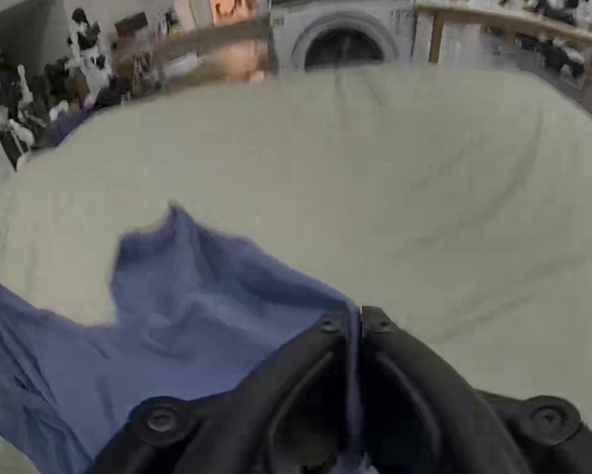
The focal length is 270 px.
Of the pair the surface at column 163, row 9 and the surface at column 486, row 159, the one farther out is the surface at column 163, row 9.
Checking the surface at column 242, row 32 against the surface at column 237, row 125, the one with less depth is the surface at column 237, row 125.
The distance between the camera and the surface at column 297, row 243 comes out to 0.28 m.
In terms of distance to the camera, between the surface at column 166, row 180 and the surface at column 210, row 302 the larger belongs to the surface at column 166, row 180.
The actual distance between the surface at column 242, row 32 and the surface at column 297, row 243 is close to 1.28 m.
